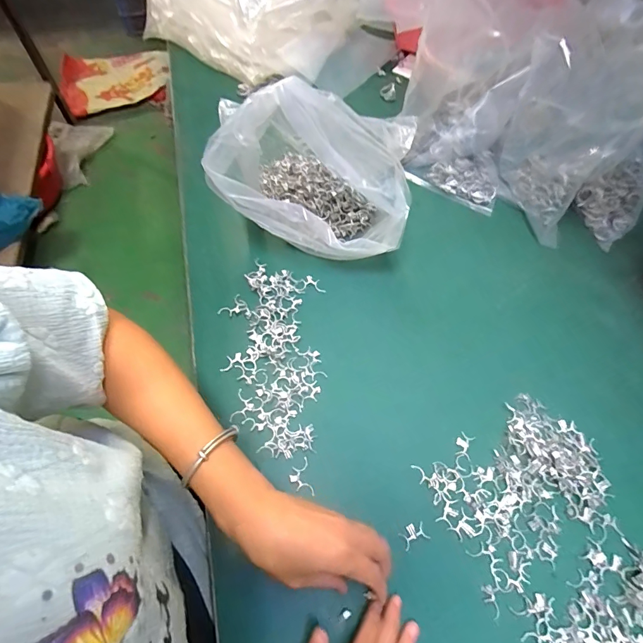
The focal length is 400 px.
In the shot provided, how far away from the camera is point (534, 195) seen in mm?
565

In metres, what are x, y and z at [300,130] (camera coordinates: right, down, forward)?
(-0.020, -0.182, 0.382)

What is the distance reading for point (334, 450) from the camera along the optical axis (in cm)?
39.9

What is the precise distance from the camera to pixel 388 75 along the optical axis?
0.694m

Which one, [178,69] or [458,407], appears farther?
[178,69]

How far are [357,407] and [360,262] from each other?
0.620 ft

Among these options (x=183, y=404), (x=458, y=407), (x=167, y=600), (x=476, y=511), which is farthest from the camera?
(x=458, y=407)

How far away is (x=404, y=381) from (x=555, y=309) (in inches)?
8.73

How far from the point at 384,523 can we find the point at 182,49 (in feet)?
2.595

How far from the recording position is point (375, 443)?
0.406m

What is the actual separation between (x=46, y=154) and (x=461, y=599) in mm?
1778

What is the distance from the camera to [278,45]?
2.310ft

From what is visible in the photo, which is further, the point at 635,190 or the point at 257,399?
the point at 635,190

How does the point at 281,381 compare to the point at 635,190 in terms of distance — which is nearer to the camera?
the point at 281,381

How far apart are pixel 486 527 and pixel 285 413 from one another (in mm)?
215

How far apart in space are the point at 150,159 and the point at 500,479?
1603 mm

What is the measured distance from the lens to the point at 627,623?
0.340m

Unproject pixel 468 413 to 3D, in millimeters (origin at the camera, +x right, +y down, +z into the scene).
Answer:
(156, 98, 425)

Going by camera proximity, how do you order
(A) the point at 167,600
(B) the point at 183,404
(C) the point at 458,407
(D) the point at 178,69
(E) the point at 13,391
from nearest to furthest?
1. (E) the point at 13,391
2. (A) the point at 167,600
3. (B) the point at 183,404
4. (C) the point at 458,407
5. (D) the point at 178,69

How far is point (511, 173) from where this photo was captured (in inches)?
22.33

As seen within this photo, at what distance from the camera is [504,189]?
1.882 ft

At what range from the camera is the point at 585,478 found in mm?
389

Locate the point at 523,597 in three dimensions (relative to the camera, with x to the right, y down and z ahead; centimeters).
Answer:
(17.4, 23.7, 34.5)
